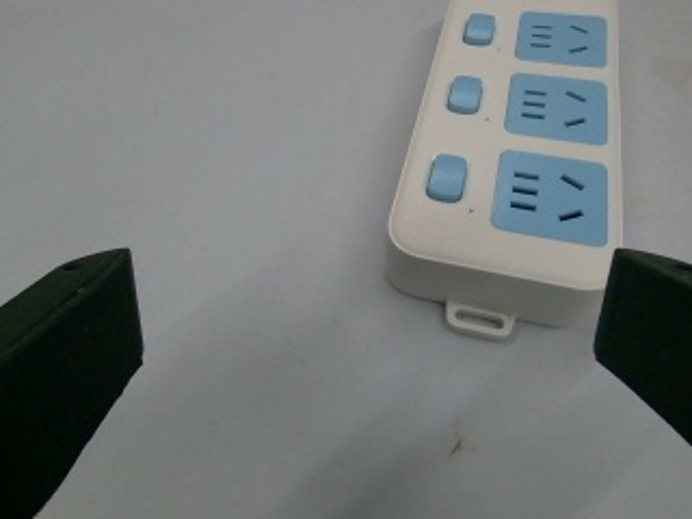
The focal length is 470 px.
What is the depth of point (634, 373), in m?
0.08
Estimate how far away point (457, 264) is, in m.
0.14
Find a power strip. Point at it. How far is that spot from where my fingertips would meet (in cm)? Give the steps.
Where the fingertips would meet: at (375, 286), depth ≈ 11.2 cm
Power strip: at (507, 223), depth ≈ 14.6 cm
Ahead = object depth − fingertip depth = 14.6 − 11.2 = 3.4 cm
Right of the fingertips ≈ 4.4 cm
Down from the fingertips ≈ -1.8 cm
Total distance = √(ahead² + right² + down²) = √(3.4² + 4.4² + (-1.8)²) = 5.8 cm
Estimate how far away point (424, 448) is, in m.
0.14
